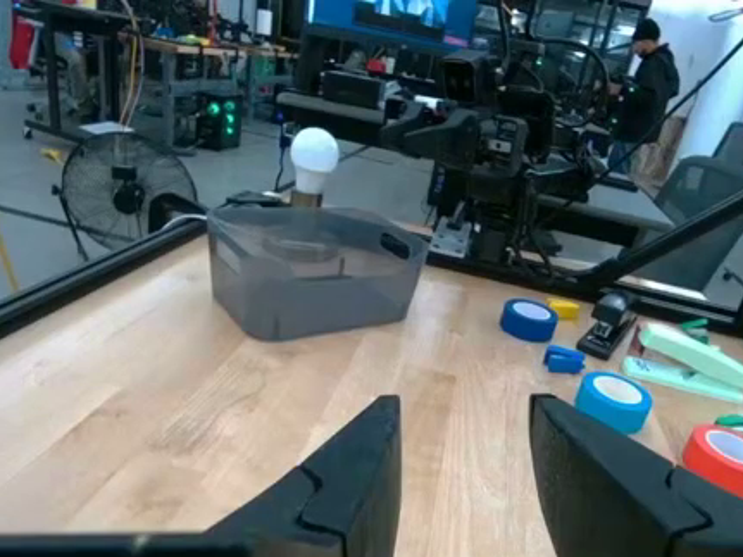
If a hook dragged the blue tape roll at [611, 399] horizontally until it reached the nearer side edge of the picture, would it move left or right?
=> Right.
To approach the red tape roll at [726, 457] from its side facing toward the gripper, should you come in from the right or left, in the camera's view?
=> Left.
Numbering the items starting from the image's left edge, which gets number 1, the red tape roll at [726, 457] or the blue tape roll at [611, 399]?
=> The blue tape roll.
